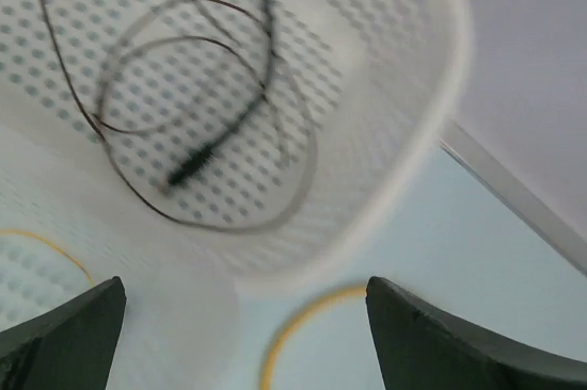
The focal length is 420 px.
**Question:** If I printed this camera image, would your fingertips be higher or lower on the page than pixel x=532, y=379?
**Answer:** In the camera image, the fingertips appear higher than pixel x=532, y=379.

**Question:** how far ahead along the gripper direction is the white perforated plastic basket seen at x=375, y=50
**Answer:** The white perforated plastic basket seen at x=375, y=50 is 0.208 metres ahead.

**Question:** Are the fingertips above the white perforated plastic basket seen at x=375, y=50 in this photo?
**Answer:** No.

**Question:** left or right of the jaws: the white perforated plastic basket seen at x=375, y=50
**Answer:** Right, as far as I can tell.

